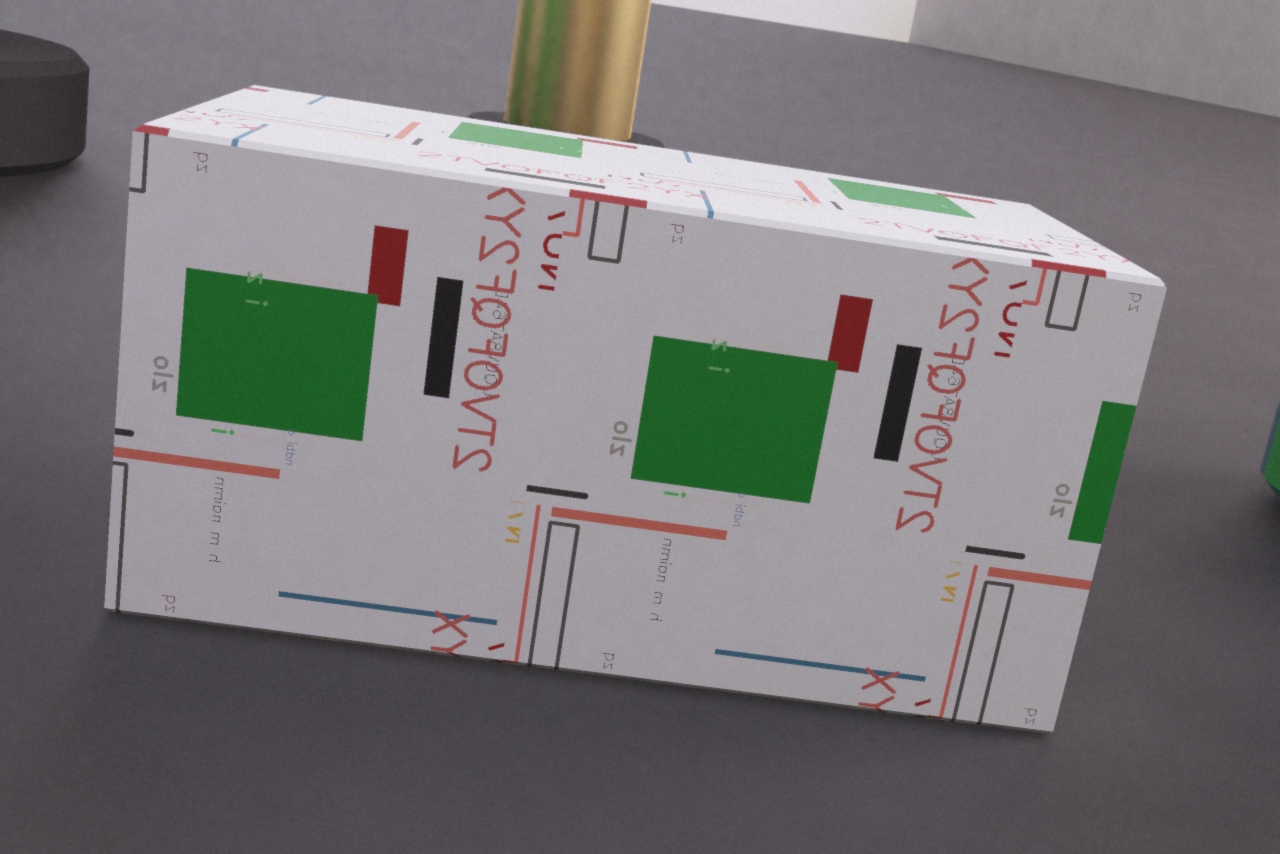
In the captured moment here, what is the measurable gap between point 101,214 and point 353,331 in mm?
282

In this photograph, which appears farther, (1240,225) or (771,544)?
(1240,225)

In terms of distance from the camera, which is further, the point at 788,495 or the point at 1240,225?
the point at 1240,225

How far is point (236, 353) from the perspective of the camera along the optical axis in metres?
0.191

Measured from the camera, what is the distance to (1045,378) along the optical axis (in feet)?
0.637

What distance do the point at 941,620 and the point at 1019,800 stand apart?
2.5 cm

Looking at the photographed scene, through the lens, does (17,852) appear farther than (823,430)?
No

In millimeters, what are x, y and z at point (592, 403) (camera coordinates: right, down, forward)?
(-6, -3, 194)

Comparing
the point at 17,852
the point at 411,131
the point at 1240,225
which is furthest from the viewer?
the point at 1240,225

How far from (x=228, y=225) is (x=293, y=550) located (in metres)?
0.043

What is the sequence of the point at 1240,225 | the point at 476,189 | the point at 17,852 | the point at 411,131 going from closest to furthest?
the point at 17,852 → the point at 476,189 → the point at 411,131 → the point at 1240,225

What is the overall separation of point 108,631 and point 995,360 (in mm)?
118

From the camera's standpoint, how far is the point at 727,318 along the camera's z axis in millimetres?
191

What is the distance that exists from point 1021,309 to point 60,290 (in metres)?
0.243

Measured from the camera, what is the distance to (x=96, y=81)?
733 millimetres

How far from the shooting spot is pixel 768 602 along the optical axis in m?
0.202

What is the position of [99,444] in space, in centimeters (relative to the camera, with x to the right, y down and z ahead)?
(-9.2, 0.3, 26.1)

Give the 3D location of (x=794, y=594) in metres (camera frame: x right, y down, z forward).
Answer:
(0.020, 0.022, 0.202)

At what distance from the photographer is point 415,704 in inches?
7.48

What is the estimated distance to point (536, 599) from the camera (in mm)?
201

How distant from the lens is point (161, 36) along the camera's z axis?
39.93 inches

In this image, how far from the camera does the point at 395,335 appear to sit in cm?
19.1

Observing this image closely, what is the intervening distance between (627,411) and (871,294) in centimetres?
3.4
